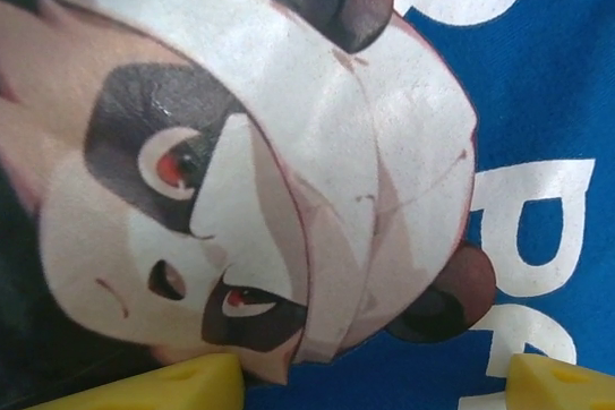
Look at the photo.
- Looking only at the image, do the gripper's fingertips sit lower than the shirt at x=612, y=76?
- yes
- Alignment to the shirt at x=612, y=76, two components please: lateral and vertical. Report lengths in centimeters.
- 4.8 centimeters to the right; 5.8 centimeters up
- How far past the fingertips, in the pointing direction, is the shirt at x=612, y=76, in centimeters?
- approx. 2.4 centimeters
